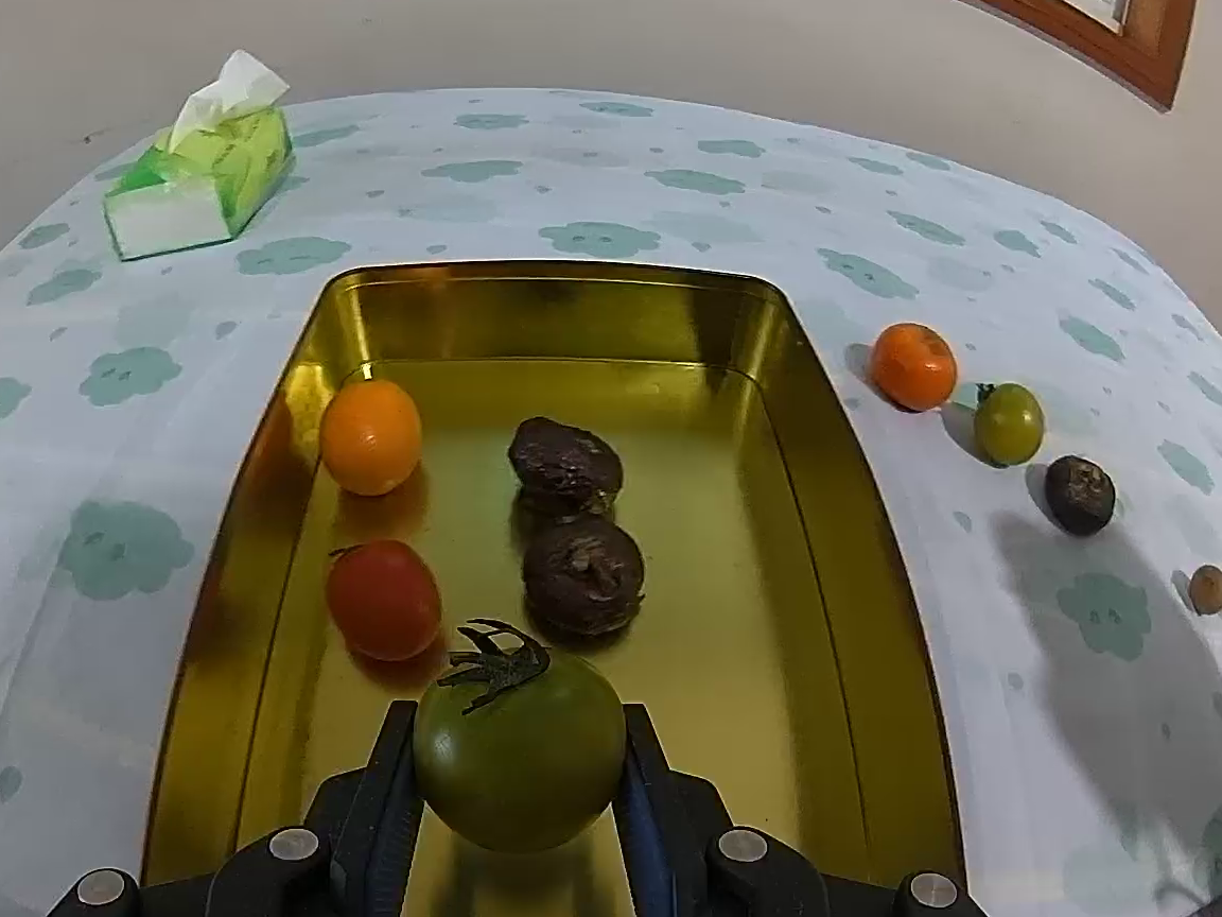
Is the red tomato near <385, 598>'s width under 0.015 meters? No
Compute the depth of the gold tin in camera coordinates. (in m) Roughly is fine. About 0.17 meters
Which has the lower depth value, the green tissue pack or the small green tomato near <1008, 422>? The small green tomato
